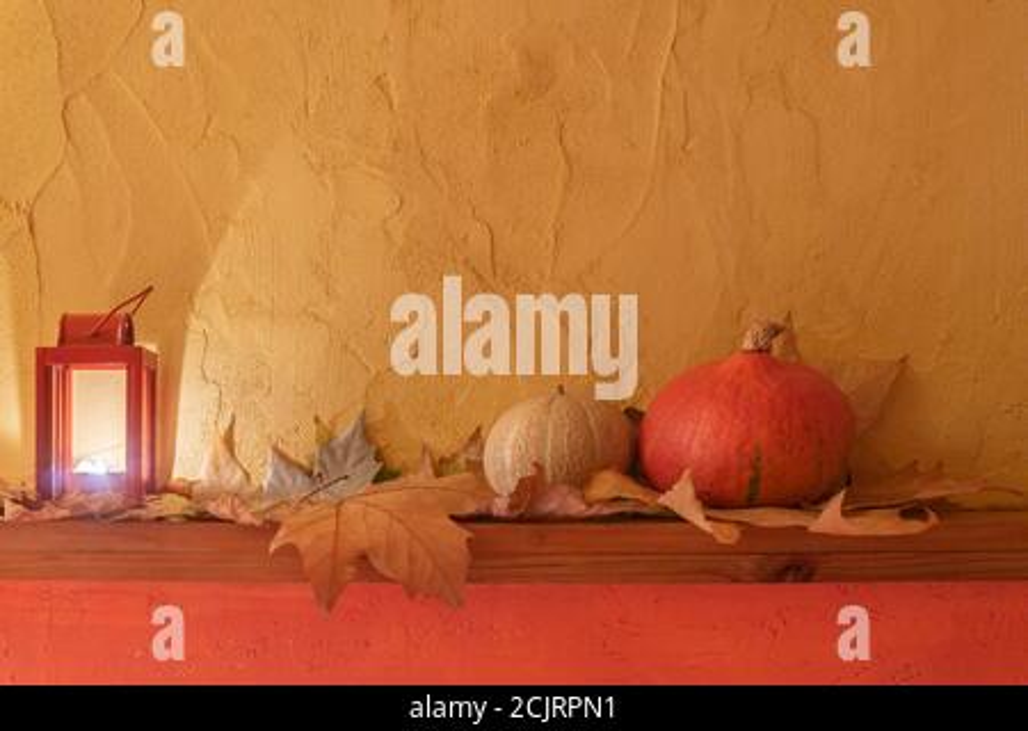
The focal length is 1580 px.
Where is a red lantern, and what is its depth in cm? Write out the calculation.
Location: (97, 407)
Edges: (92, 489), (106, 314)
Size in pixels = sqrt((106 - 92)^2 + (489 - 314)^2) = 176 px
Actual size ≈ 14.2 cm
Distance from the camera = focal length * actual size / size in pixels = 1580 * 14.2 / 176 = 127.5 cm
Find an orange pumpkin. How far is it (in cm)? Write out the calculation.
Location: (750, 430)
Edges: (640, 432), (853, 428)
Size in pixels = sqrt((853 - 640)^2 + (432 - 428)^2) = 213 px
Actual size ≈ 16.0 cm
Distance from the camera = focal length * actual size / size in pixels = 1580 * 16.0 / 213 = 118.7 cm
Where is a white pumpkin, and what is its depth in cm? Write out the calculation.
Location: (556, 442)
Edges: (485, 453), (633, 430)
Size in pixels = sqrt((633 - 485)^2 + (453 - 430)^2) = 150 px
Actual size ≈ 11.6 cm
Distance from the camera = focal length * actual size / size in pixels = 1580 * 11.6 / 150 = 122.2 cm
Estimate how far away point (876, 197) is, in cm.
136.6
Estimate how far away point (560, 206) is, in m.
1.38
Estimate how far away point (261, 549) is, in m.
1.17
